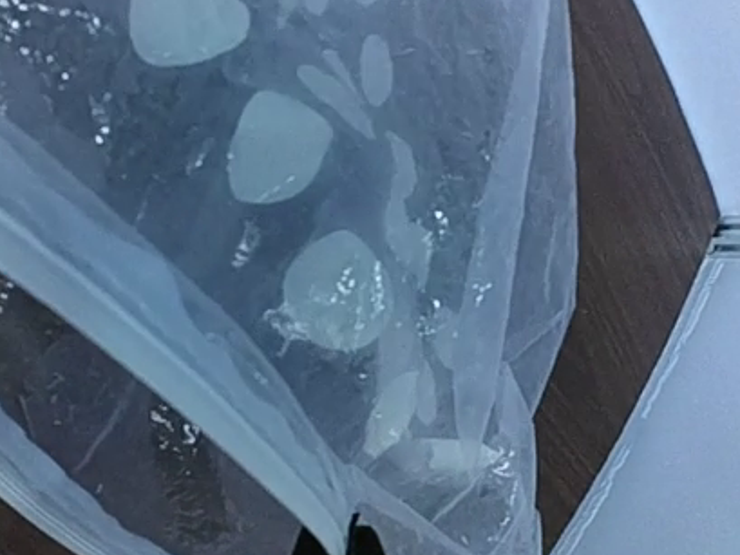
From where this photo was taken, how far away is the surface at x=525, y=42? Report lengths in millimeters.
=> 322
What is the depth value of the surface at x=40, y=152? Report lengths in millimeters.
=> 185
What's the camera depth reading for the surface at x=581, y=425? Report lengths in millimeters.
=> 371
